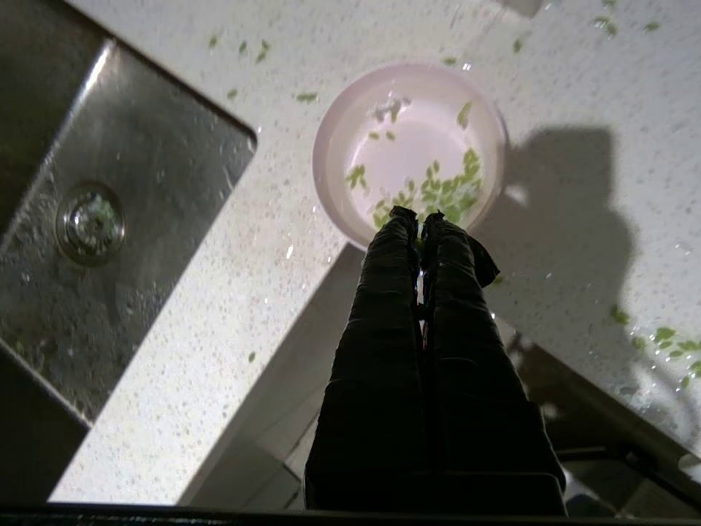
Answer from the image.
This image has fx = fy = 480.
direct distance the counter seen at (667,147)–the sink seen at (83,220)	69 cm
direct distance the point at (554,74)–the point at (698,174)	11 cm
direct distance the point at (171,351)–the point at (650,253)	36 cm
direct distance the point at (247,301)–the point at (574,193)	25 cm
depth difference (the sink seen at (83,220) farther than the point at (574,193))	37 cm
